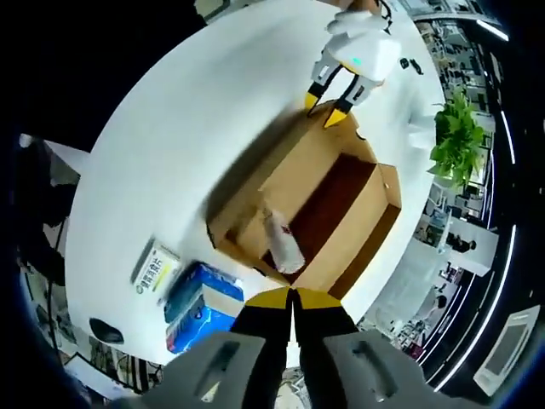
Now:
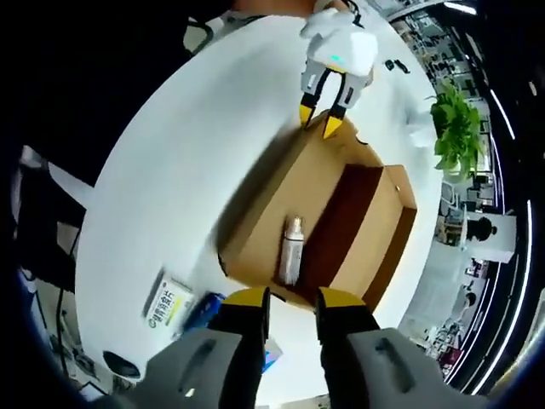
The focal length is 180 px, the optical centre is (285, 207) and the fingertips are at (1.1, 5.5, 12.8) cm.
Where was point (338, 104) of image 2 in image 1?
[345, 99]
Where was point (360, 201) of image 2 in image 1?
[348, 191]
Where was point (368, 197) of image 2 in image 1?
[356, 189]
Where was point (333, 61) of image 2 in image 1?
[353, 64]
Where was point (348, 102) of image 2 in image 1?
[356, 99]
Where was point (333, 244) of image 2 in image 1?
[315, 228]
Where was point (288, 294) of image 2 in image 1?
[268, 269]
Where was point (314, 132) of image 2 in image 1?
[317, 121]
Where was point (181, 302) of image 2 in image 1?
[169, 270]
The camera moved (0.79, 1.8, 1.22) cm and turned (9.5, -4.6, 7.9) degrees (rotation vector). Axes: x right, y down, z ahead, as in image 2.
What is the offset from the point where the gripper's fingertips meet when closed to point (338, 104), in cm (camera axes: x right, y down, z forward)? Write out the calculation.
Match in image 1: (345, 99)
Lens distortion: too large to triangulate
Depth: about 22.7 cm
Right of the camera: about 7.8 cm
Down from the camera: about -15.3 cm
From the fingertips = (right, down, depth) - fingertips = (7.8, -15.3, 22.7) - (1.1, 5.5, 12.8) = (6.7, -20.8, 9.9) cm
Would the fingertips close on that exact spot? no
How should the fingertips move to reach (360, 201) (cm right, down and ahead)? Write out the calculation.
Match in image 1: (348, 191)
Lens distortion: small
With the camera's turn undone = (348, 191) rotated by (-9.5, 4.6, -7.9) degrees = (364, 211)
Parallax in y = 211 - 201 = 10 px
Pixels from centre = 211 - 207 = 4 px
Depth = (focal length * move down - pixels from centre * move ahead) / parallax = (180 * 1.8 - 4 * 1.22) / 10 = (324 - 4.88) / 10 = 319.12 / 10 = 31.9 cm
Right of the camera: about 14.1 cm
Down from the camera: about -1.2 cm
From the fingertips = (right, down, depth) - fingertips = (14.1, -1.2, 31.9) - (1.1, 5.5, 12.8) = (13.0, -6.7, 19.1) cm
Would the fingertips close on that exact spot? no
